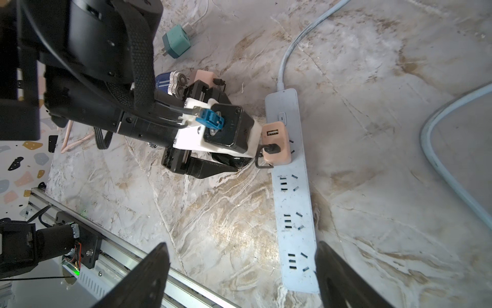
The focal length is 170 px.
The arm's lateral step to align the jaws with the power strip at (293, 213) is 0.060 m to the right.
The gripper's remaining advance to be level with the power strip at (293, 213) is 0.093 m.
